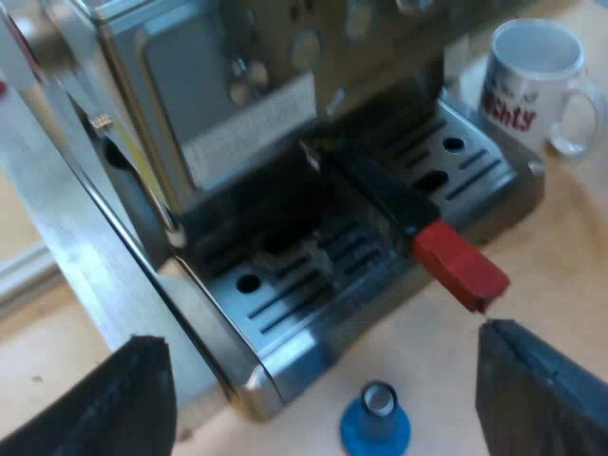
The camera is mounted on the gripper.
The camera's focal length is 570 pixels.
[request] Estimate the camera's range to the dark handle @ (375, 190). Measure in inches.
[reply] 12 in.
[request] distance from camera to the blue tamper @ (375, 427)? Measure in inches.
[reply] 15 in.
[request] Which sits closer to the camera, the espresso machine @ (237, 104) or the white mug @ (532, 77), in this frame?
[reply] The espresso machine.
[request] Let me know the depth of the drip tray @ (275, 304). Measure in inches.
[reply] 17 in.
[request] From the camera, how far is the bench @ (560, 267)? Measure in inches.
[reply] 20 in.
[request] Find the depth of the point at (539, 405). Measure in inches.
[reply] 4 in.
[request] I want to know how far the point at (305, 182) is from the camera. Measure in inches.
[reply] 19 in.
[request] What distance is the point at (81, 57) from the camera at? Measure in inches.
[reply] 9 in.
